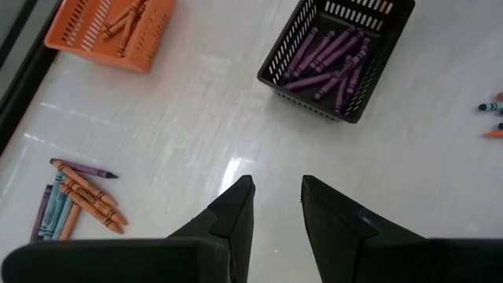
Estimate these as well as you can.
Operator: Homework: given the wrist camera view, must the robot's hand move up or down to point directly at the black basket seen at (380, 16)?
Robot: up
Operator: What's the hand-relative offset to the orange crayon seen at (74, 196), in inches? Use signs: + is left and down and forward.
Robot: +8.7, +4.1, +6.2
Operator: How far should you strafe to line up with the purple crayon seen at (81, 168), in inches? Use signs: + is left.
Robot: +8.9
Operator: Along the approach direction, how far is the purple crayon seen at (81, 168) past the fingertips, in inches?
Robot: 7.3
Operator: Compute the distance along the gripper's forward axis from the finger tips to the black basket. Answer in inches.
Robot: 9.0
Operator: State the lateral offset of the black basket with respect to the gripper tips. Answer in inches. Count left as positive.
Robot: -5.3
